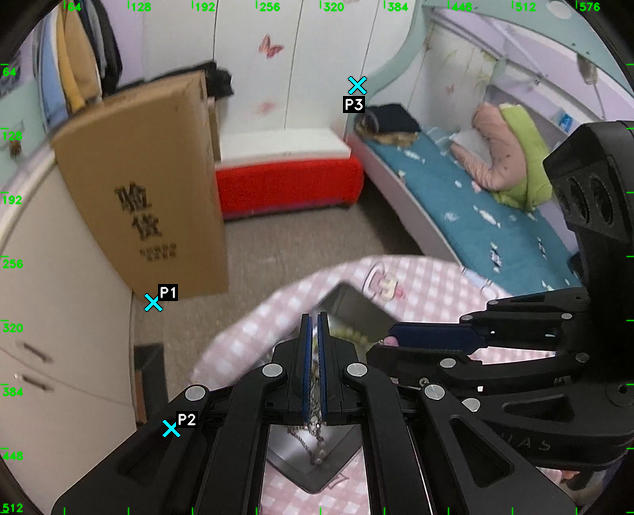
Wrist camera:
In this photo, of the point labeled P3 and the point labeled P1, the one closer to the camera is the point labeled P1.
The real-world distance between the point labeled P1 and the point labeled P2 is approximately 1127 mm.
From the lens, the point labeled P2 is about 50 mm away.
